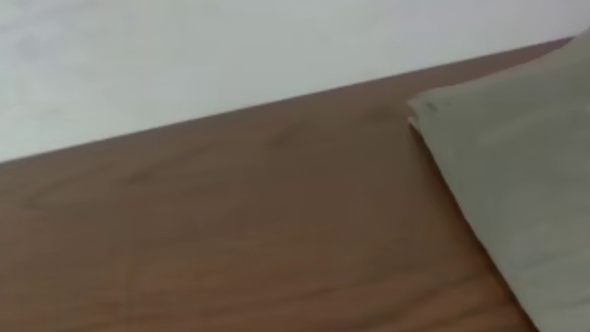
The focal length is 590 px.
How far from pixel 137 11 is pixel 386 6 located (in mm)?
228

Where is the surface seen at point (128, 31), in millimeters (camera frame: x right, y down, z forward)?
(-158, -126, 547)

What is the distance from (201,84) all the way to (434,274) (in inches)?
12.42

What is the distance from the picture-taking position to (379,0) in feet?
1.829

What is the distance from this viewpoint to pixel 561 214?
0.340m

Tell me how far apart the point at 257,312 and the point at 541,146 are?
8.11 inches

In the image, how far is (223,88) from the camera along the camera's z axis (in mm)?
582

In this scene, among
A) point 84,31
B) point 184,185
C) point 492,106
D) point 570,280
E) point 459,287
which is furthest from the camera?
point 84,31

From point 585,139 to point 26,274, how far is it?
1.292 ft

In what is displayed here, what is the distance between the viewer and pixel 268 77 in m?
0.581

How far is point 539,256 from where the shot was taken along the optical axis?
0.326 metres

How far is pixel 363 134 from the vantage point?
0.517m

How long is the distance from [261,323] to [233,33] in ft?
1.006

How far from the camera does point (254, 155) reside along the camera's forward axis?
0.519m

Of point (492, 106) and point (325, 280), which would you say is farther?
point (492, 106)

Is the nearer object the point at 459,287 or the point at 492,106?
the point at 459,287

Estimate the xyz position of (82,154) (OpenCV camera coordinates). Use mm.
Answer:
(-217, -13, 583)

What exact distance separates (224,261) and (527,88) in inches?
10.43

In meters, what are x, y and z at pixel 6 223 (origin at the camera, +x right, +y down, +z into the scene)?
(-0.256, 0.050, 0.494)

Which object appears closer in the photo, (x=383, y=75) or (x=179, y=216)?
(x=179, y=216)

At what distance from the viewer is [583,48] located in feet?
1.681

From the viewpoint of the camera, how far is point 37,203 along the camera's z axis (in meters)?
0.513

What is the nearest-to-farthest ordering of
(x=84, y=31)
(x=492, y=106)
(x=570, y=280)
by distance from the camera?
(x=570, y=280) → (x=492, y=106) → (x=84, y=31)
